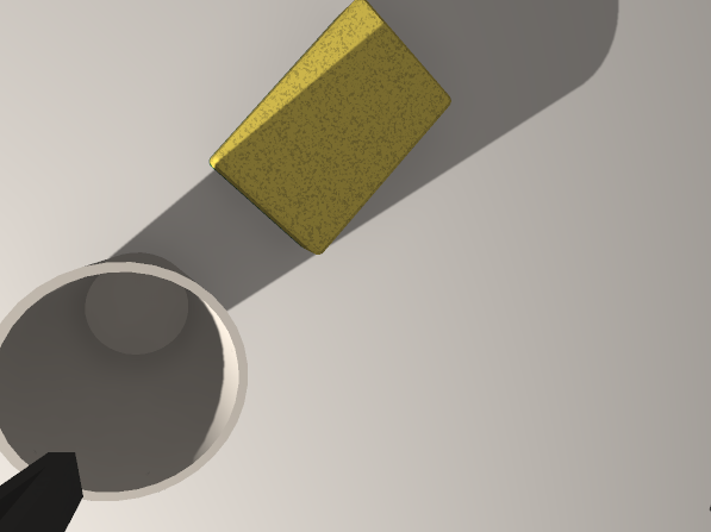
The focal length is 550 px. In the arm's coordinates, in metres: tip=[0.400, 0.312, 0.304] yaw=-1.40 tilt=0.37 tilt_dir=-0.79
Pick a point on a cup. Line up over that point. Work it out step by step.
Cup: pixel (116, 376)
Where the gripper would land: (236, 272)
Offset right in the picture: about -0.057 m
Offset up in the picture: about -0.041 m
Picture right, in the arm's axes = (cos(yaw), sin(yaw)) = (cos(-1.40), sin(-1.40)) = (0.170, -0.985)
Picture up, in the arm's axes = (-sin(yaw), cos(yaw)) = (0.985, 0.170)
Move = offset right * picture right + offset up * picture up = -0.057 * (0.170, -0.985) + (-0.041) * (0.985, 0.170) = (-0.050, 0.049) m
Target = tip + move = (0.400, 0.312) + (-0.050, 0.049) = (0.350, 0.361) m
Length of the move = sqrt((-0.050)^2 + 0.049^2) = 0.070 m
Lined up already (within 0.02 m)? 0.070 >= 0.02, so no
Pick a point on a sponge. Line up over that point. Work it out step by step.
Sponge: pixel (332, 129)
Where the gripper would land: (236, 272)
Offset right in the picture: about 0.041 m
Offset up in the picture: about 0.072 m
Picture right, in the arm's axes = (cos(yaw), sin(yaw)) = (cos(-1.40), sin(-1.40)) = (0.170, -0.985)
Picture up, in the arm's axes = (-sin(yaw), cos(yaw)) = (0.985, 0.170)
Move = offset right * picture right + offset up * picture up = 0.041 * (0.170, -0.985) + 0.072 * (0.985, 0.170) = (0.078, -0.028) m
Target = tip + move = (0.400, 0.312) + (0.078, -0.028) = (0.478, 0.284) m
Length of the move = sqrt(0.078^2 + (-0.028)^2) = 0.083 m
Lined up already (within 0.02 m)? 0.083 >= 0.02, so no
